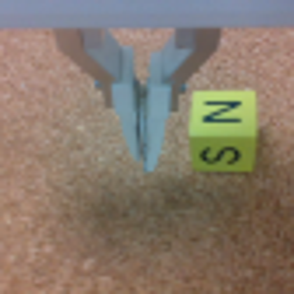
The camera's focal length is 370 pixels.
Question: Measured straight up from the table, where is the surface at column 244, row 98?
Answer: 3.3 cm

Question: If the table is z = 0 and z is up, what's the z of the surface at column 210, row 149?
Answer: 2.1 cm

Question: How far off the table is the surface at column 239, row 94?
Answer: 3.3 cm

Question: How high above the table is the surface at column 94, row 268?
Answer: 0.0 cm

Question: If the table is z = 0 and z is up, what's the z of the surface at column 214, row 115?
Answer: 3.3 cm

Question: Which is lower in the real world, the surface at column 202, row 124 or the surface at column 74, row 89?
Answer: the surface at column 74, row 89

